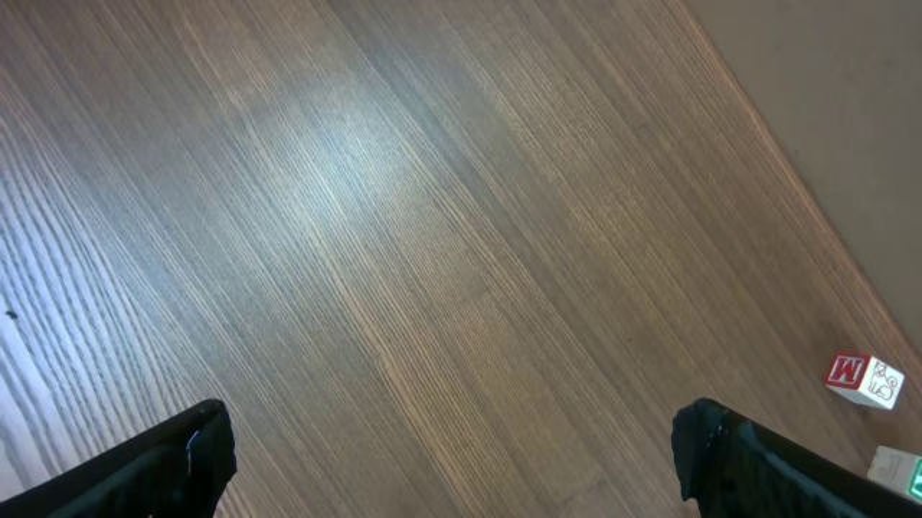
Does the cube at (862, 379) appear on the left or right relative to the tool tip?
=> Right
Advance the TCP 470 millimetres along its approach direction: would it remain short of the cube at (862, 379)? Yes or no?
=> No
